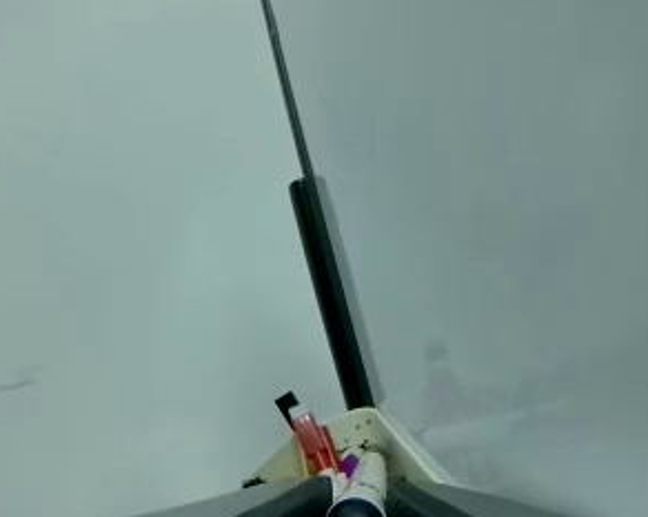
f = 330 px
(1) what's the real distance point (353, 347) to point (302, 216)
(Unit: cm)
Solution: roughly 10.0 centimetres
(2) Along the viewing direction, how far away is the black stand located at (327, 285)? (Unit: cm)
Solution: Somewhere near 23.0 centimetres.
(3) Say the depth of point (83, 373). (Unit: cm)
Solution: I'd estimate 57.7 centimetres.
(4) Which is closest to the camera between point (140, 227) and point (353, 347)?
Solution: Point (353, 347).
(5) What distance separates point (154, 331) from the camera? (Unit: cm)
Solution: Estimated at 61.3 centimetres.
